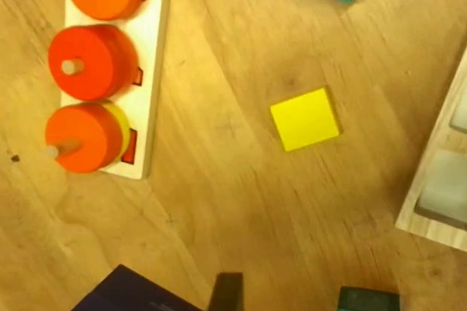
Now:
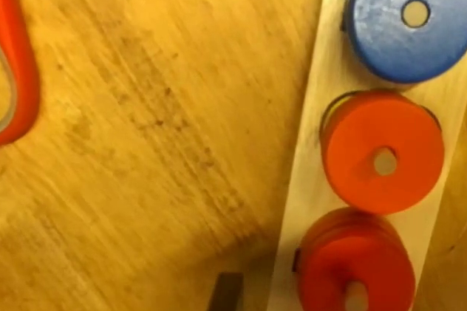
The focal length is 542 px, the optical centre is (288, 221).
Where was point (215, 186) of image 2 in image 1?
[31, 12]
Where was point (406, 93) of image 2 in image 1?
out of view
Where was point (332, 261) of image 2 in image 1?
[65, 45]
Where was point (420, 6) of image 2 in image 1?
out of view
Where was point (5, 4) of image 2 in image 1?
out of view
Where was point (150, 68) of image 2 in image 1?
out of view
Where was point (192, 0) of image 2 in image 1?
out of view
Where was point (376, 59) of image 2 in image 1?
out of view
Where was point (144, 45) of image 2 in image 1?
out of view
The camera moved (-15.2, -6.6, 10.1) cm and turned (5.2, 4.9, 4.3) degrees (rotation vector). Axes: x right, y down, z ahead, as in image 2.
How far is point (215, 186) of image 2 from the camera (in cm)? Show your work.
In image 1: (31, 12)
Lens distortion: small
Without the rotation = (31, 12) rotated by (-5.2, -4.9, -4.3) degrees = (-33, 80)
Parallax in x = -33 - 215 = -248 px
Pixels from centre = -33 - 288 = -321 px
Depth = (focal length × move right - pixels from centre × move ahead) / parallax = (542 × (-15.2) - (-321) × 10.1) / (-248) = (-8238.4 - (-3242.1)) / (-248) = -4996.3 / (-248) = 20.1 cm
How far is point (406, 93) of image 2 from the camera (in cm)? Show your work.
In image 1: out of view, so can't triangulate
Depth by eye ≈ 17.6 cm
